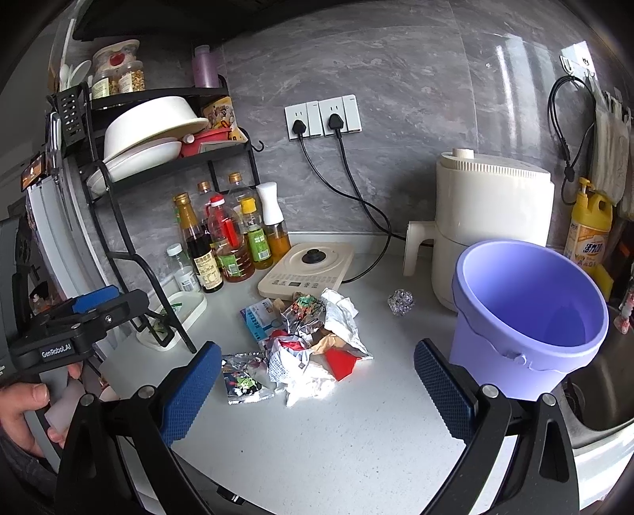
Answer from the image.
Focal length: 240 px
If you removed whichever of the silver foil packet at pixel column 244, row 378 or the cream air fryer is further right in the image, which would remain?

The silver foil packet

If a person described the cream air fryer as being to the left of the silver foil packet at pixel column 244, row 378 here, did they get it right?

No

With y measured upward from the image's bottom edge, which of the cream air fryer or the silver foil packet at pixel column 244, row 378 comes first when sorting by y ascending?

The silver foil packet

